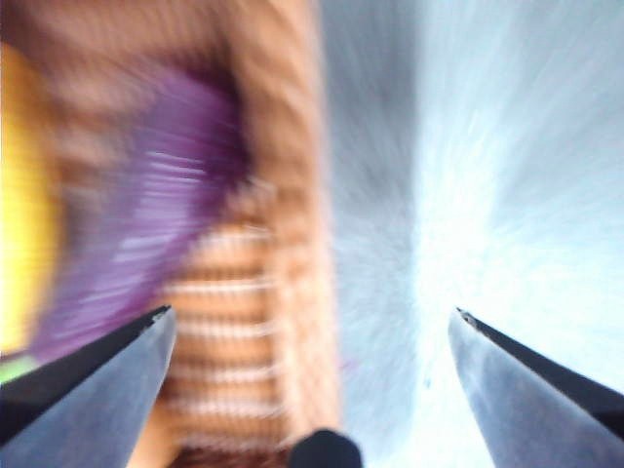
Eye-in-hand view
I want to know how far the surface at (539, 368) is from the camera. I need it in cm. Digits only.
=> 7.6
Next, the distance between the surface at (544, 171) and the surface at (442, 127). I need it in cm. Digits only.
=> 3.9
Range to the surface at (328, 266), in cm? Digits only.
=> 18.6
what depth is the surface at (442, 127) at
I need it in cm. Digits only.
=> 15.5
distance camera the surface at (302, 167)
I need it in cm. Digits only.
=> 17.0
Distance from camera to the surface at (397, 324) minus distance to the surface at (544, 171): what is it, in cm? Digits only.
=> 3.5
